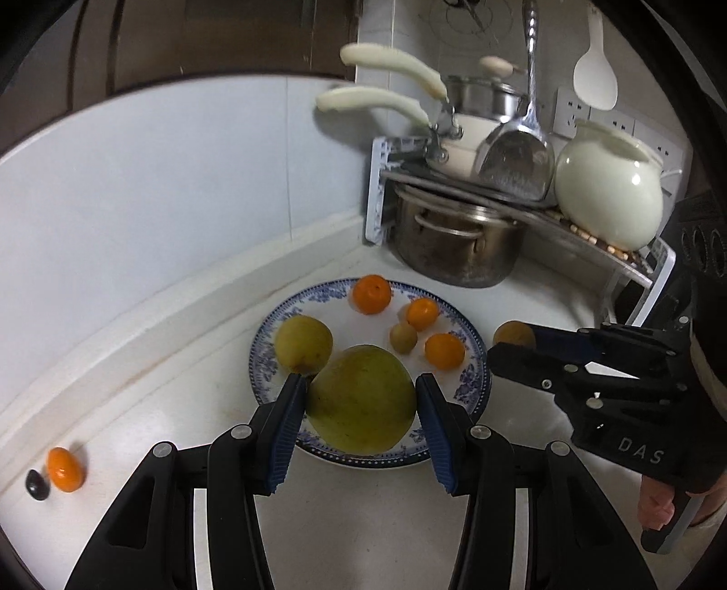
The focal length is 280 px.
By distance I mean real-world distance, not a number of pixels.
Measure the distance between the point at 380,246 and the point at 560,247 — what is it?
1.057 ft

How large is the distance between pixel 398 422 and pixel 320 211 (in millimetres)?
301

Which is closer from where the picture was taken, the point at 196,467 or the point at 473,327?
the point at 196,467

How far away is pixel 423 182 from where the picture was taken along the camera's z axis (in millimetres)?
295

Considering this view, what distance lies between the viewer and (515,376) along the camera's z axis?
11.3 centimetres

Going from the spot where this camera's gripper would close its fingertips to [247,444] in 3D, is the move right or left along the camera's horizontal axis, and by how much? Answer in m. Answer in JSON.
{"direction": "left", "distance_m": 0.031}

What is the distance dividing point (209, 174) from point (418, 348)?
250 mm

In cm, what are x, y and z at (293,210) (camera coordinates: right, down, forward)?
(-7.7, -11.1, 30.3)

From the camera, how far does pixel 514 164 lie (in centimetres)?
24.1

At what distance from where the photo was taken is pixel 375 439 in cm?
9.1

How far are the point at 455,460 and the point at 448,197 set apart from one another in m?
0.288

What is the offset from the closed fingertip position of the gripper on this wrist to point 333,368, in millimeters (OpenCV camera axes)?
(-9, -12, -32)

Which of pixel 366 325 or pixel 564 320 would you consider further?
pixel 564 320

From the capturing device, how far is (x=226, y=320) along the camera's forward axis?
0.271 metres

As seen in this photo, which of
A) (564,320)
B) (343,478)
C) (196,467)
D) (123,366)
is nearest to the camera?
(196,467)

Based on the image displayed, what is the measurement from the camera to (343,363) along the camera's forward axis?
99mm

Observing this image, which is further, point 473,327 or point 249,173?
point 473,327

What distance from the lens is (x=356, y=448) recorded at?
0.092m

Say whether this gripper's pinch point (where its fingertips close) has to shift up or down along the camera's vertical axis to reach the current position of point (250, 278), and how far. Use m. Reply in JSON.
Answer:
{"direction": "up", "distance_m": 0.064}

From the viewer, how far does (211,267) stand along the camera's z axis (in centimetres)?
24.8

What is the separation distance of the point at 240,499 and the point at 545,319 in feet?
1.224

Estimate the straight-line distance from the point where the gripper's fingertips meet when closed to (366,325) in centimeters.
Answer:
14.8

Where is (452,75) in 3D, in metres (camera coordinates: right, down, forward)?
(0.112, -0.283, 0.239)

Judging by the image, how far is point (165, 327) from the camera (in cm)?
21.4

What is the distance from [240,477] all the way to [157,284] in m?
0.227

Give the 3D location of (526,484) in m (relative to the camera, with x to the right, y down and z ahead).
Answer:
(0.045, 0.048, 0.055)

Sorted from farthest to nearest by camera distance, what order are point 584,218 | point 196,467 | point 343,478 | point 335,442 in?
point 584,218 > point 343,478 > point 335,442 > point 196,467
